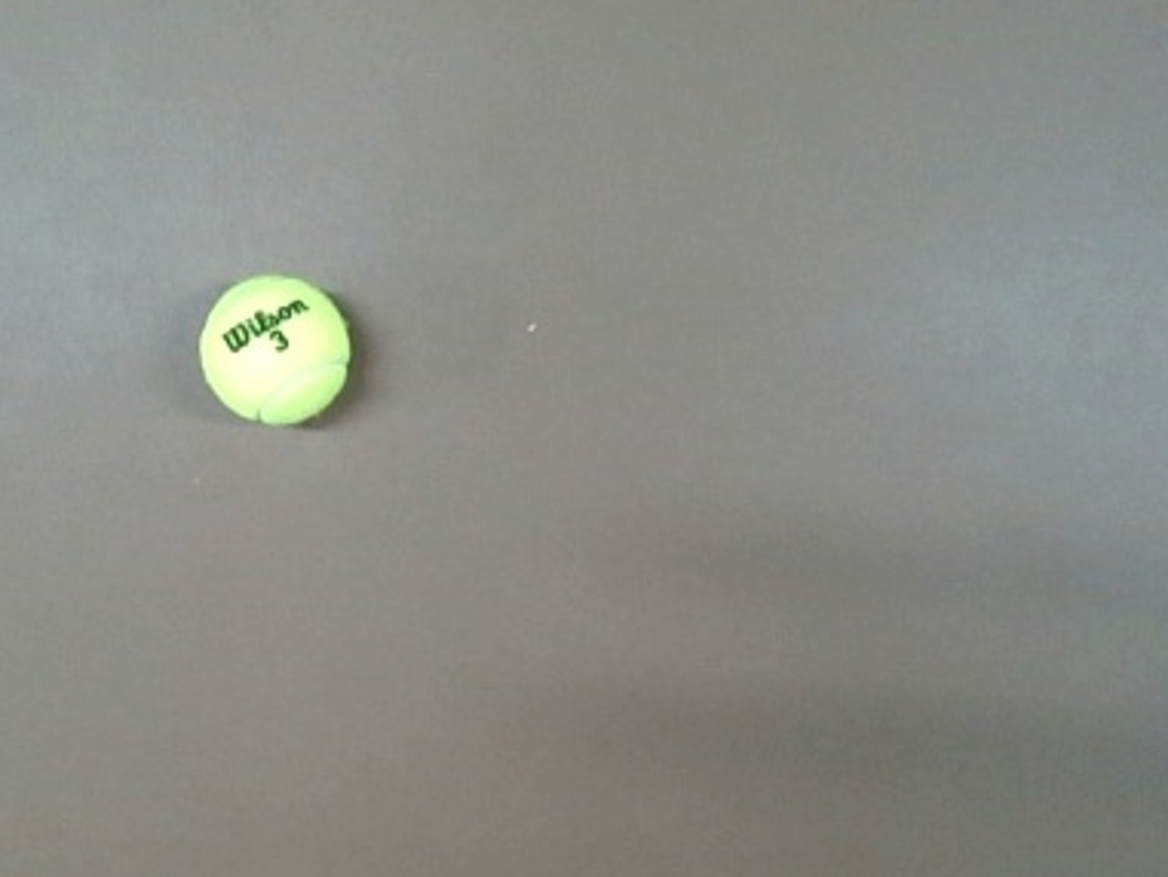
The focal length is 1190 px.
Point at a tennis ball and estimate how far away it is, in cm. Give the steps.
Pixel: (274, 338)
Opposite edges: (200, 351), (351, 351)
Size in the image = 351 - 200 = 151 px
Real size ≈ 6.8 cm
Distance = focal length * real size / size in the image = 1190 * 6.8 / 151 = 53.6 cm
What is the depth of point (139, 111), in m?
0.576
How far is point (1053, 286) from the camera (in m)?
0.577
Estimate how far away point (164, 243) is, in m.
0.585
